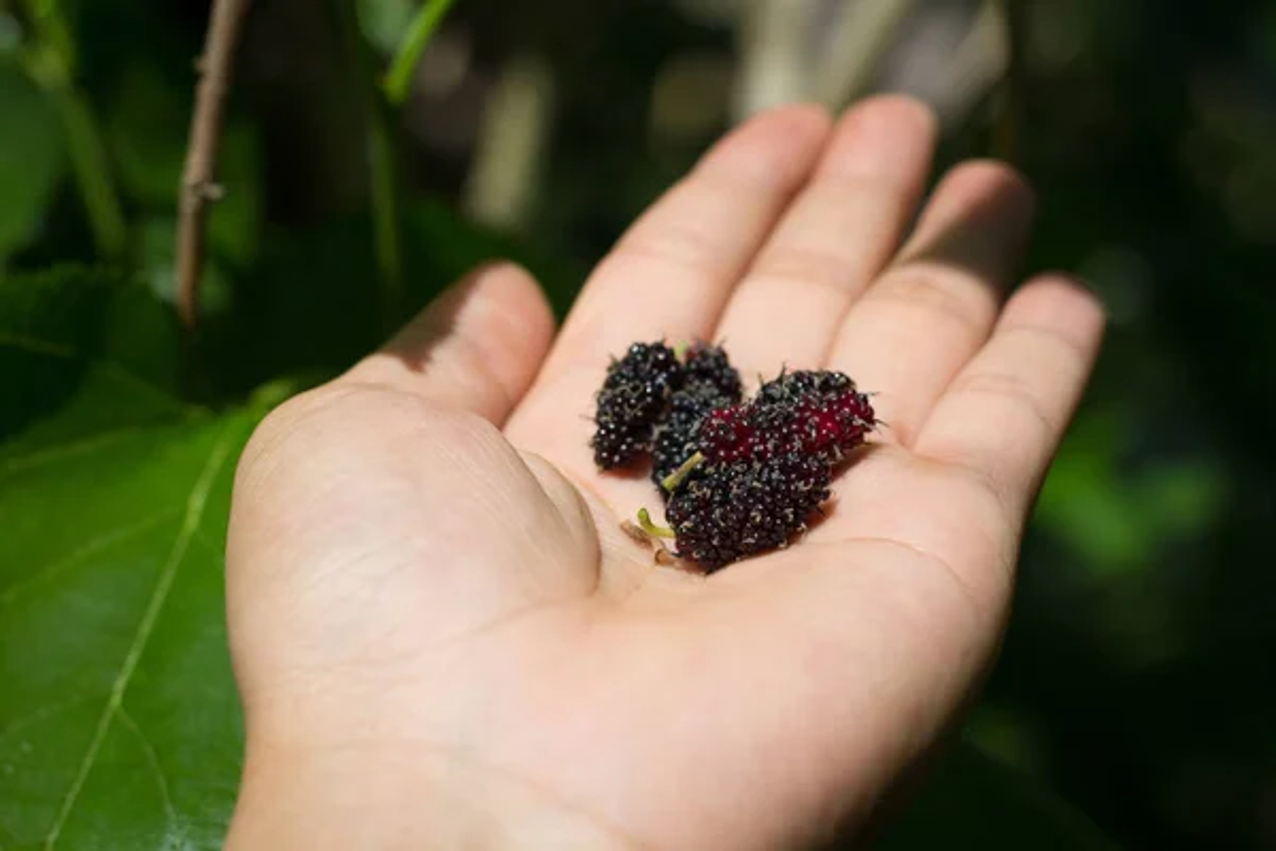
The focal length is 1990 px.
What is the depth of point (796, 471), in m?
0.272
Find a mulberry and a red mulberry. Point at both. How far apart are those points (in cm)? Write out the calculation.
Mulberry: pixel (790, 420), depth ~ 28.0 cm
Red mulberry: pixel (747, 507), depth ~ 27.1 cm
Offset across the image ~ 1.4 cm
Depth offset = 28.0 - 27.1 = 0.9 cm
Distance = sqrt(offset across the image**2 + depth offset**2) = sqrt(1.4**2 + 0.9**2) = 1.7 cm
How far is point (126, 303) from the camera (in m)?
0.278
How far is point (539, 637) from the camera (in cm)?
23.5
